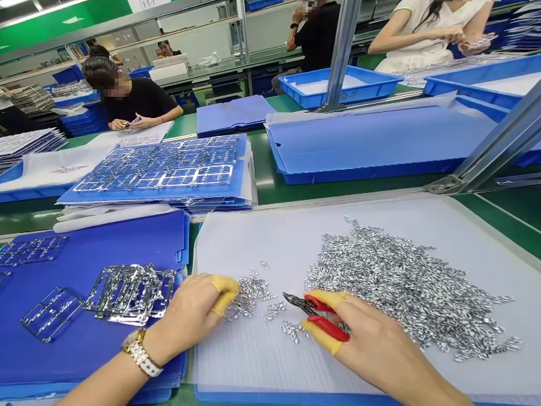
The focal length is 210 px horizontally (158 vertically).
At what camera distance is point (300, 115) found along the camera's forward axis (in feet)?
2.611

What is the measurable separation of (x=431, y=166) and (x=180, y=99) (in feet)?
12.461

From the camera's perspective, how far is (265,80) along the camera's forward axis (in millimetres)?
2788

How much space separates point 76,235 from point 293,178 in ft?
1.954

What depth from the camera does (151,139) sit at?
0.909 m

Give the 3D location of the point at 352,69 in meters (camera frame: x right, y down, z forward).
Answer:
(0.389, -0.895, 1.211)

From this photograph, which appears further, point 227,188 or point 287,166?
point 287,166

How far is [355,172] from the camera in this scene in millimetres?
579

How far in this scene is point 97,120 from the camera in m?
1.985

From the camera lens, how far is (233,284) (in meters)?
0.308

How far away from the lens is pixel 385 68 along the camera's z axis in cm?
138.5

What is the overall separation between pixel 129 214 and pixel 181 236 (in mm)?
175

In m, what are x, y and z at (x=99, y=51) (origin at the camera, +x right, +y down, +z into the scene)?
(-0.791, -0.962, 0.781)

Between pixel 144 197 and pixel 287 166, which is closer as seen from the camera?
pixel 144 197

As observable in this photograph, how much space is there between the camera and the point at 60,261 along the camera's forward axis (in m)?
0.377

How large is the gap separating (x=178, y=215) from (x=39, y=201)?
101.9 cm

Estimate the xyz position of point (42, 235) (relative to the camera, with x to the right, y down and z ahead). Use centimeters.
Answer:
(-58.3, 12.0, 41.4)

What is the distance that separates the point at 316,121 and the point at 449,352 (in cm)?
72.0

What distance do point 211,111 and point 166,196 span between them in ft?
2.830

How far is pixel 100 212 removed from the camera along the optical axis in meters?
0.479
